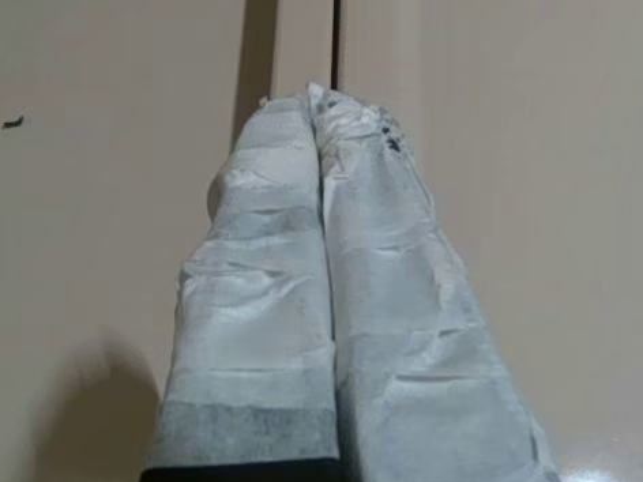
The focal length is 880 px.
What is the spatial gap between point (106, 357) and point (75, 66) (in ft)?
0.30

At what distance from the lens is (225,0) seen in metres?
0.27

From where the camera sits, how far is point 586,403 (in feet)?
0.73

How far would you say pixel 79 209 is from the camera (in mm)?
235

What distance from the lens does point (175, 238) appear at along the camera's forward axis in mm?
234

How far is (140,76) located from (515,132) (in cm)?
10.9

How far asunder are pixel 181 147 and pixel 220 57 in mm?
32

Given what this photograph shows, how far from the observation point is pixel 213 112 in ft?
0.82

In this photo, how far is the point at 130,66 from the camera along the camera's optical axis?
0.835ft

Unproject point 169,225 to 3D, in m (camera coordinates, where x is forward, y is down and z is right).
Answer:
(0.235, -0.004, -0.041)

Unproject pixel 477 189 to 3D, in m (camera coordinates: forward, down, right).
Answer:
(0.243, -0.014, 0.042)

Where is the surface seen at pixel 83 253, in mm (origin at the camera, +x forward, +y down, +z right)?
(230, 3, -63)

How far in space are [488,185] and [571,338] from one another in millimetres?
46

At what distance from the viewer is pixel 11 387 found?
214mm

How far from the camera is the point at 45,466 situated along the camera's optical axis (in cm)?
20.7

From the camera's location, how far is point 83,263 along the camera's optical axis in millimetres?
229

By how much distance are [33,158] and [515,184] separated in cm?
13.4

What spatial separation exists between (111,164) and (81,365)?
0.189 ft
